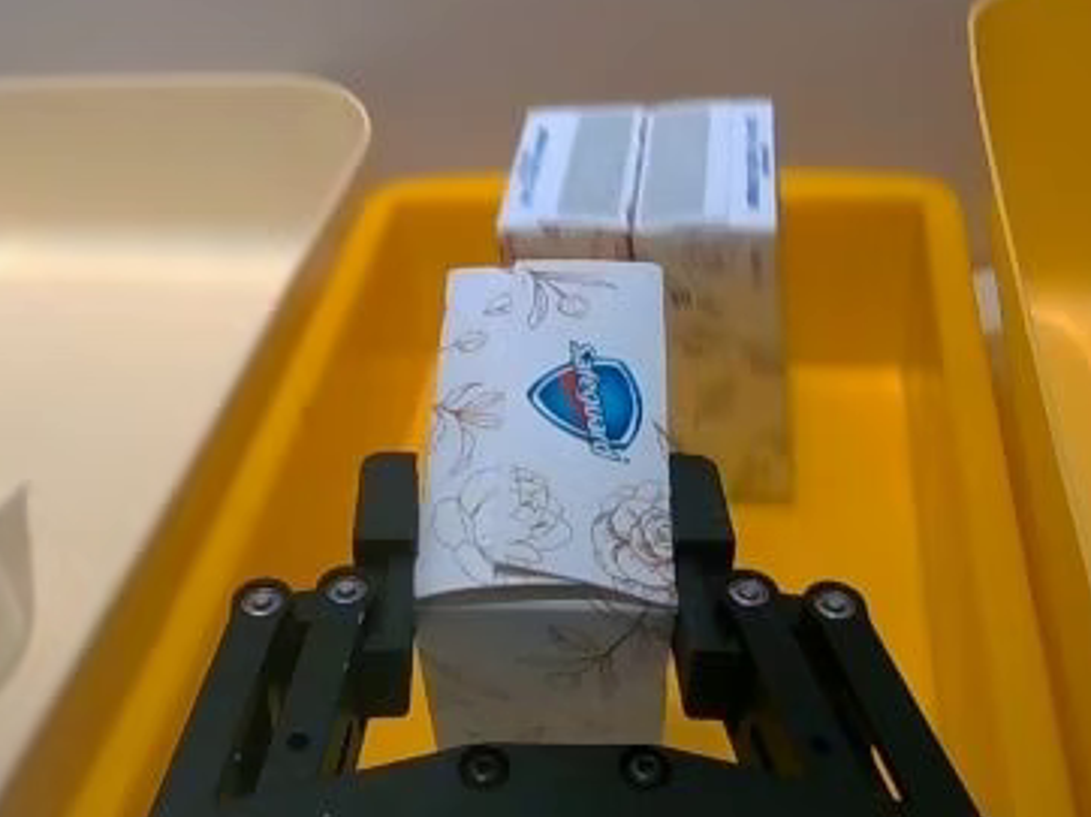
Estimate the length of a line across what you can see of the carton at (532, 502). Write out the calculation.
True size ≈ 3.2 cm
Endpoints: (423, 506), (667, 499)
Size in the image = sqrt((667 - 423)^2 + (506 - 499)^2) = 244 px
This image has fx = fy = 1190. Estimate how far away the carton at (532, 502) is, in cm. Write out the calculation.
Distance from the camera = focal length * true size / size in the image = 1190 * 3.2 / 244 = 15.6 cm
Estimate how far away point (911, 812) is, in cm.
11.6
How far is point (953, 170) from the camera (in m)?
0.405
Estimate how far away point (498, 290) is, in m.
0.174
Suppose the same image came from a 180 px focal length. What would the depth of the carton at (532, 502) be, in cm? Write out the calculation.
Distance from the camera = focal length * true size / size in the image = 180 * 3.2 / 244 = 2.4 cm
